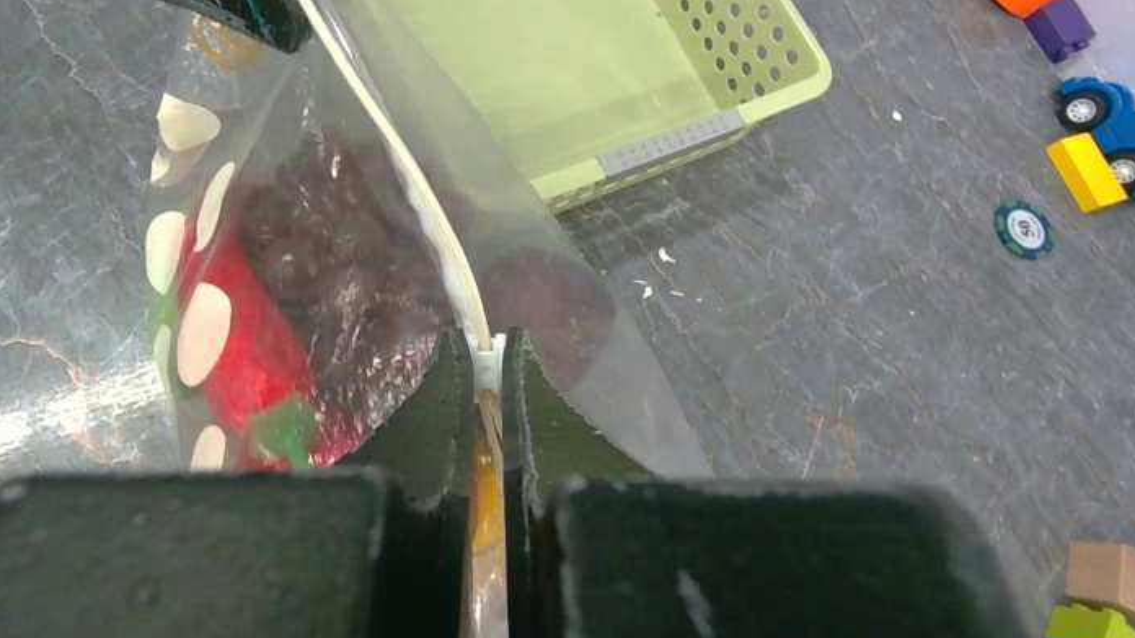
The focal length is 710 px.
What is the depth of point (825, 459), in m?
0.374
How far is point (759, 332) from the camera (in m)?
0.391
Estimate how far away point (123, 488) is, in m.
0.033
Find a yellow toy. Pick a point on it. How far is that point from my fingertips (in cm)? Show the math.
Where the fingertips would meet: pixel (492, 341), depth ≈ 15.0 cm
Yellow toy: pixel (1077, 157), depth ≈ 46.0 cm
Forward = object depth − fingertip depth = 46.0 − 15.0 = 31.0 cm
Right of the fingertips ≈ 38.2 cm
Down from the fingertips ≈ -8.6 cm
Distance = √(forward² + right² + down²) = √(31.0² + 38.2² + (-8.6)²) = 49.9 cm
